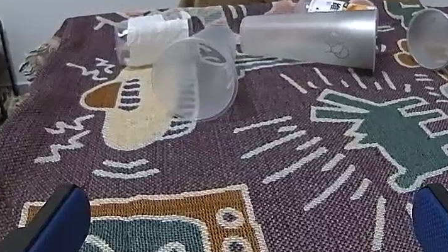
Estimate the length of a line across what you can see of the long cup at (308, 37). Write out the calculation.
Actual size: about 6.4 cm
Edge pixels: (308, 13), (309, 61)
Apparent size = sqrt((309 - 308)^2 + (61 - 13)^2) = 48 px
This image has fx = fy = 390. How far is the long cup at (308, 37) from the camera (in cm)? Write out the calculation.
Depth = focal length * actual size / apparent size = 390 * 6.4 / 48 = 52.0 cm
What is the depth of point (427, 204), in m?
0.098
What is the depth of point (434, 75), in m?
0.497
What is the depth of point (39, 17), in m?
1.745
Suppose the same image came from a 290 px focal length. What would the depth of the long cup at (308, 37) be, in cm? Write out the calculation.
Depth = focal length * actual size / apparent size = 290 * 6.4 / 48 = 38.7 cm
